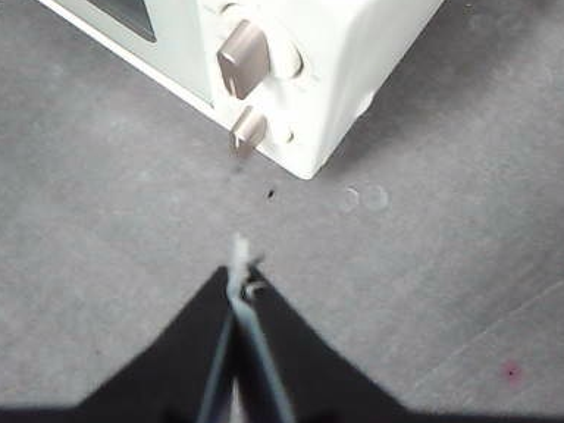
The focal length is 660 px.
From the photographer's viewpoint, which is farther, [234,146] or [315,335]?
[234,146]

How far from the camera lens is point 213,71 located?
11.74 inches

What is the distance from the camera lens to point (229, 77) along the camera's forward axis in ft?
0.771

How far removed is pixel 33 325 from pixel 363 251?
0.613 feet

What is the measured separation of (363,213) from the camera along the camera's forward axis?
15.15 inches

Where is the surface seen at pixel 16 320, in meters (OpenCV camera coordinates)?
(-0.145, 0.060, 0.362)

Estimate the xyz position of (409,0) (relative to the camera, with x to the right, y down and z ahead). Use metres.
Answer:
(0.049, -0.081, 0.252)

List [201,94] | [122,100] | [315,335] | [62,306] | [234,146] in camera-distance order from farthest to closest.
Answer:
[122,100] > [62,306] > [201,94] > [234,146] > [315,335]

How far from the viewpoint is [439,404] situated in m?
0.362

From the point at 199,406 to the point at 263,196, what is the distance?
30.4cm

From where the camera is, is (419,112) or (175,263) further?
(419,112)

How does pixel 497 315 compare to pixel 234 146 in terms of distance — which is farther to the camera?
pixel 497 315

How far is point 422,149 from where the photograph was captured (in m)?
0.396

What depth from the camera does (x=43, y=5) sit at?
408 millimetres

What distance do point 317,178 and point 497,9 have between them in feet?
0.529

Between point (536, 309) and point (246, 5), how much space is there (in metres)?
0.248

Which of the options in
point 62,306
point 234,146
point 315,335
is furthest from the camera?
point 62,306

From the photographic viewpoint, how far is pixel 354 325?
0.370m

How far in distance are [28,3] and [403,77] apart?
9.55 inches

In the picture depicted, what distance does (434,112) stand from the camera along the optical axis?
40.2 cm

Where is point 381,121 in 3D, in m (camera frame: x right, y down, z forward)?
(0.060, -0.054, 0.399)

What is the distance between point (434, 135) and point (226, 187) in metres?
0.127

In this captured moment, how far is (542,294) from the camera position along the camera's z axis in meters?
0.378
